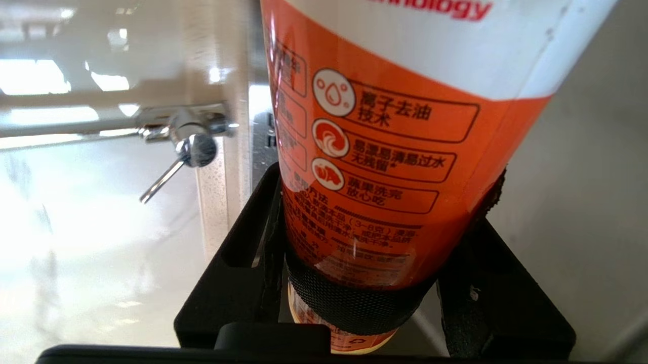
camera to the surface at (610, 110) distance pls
Somewhere near 0.253 m.

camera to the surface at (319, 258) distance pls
Somewhere near 0.074 m.

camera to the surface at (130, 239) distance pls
Somewhere near 0.517 m.

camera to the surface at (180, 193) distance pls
Somewhere near 0.516 m.

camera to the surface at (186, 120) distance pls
Somewhere near 0.395 m.

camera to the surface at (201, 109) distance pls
Somewhere near 0.428 m.

